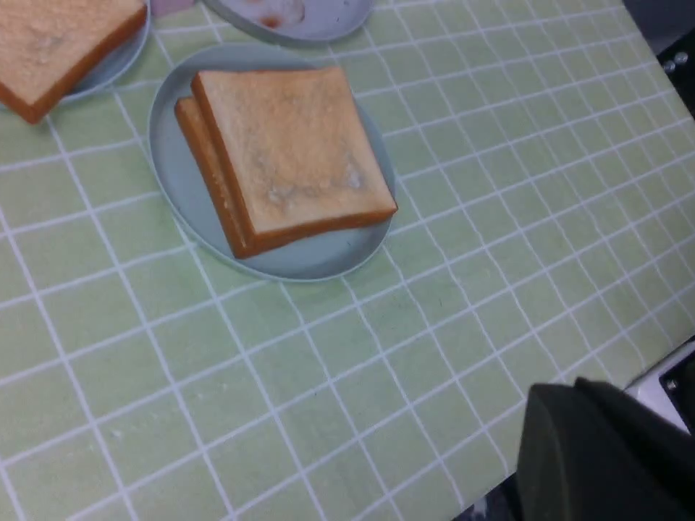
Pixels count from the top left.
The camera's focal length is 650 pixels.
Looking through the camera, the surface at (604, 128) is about 0.709 metres away.
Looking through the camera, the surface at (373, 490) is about 0.411 metres away.
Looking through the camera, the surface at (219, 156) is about 0.419 metres away.
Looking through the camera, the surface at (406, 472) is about 0.428 metres away.
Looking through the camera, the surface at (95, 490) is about 0.334 metres away.
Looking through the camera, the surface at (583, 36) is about 0.763 metres away.
